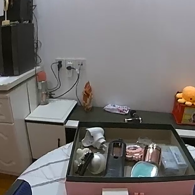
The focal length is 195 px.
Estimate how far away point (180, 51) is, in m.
1.37
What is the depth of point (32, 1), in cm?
117.8
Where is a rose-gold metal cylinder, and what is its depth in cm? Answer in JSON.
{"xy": [152, 153], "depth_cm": 44.3}
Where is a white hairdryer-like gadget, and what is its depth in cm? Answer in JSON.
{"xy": [95, 137], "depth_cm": 51.7}
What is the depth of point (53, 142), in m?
1.36
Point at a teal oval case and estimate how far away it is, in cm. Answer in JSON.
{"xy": [144, 169], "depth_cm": 40.9}
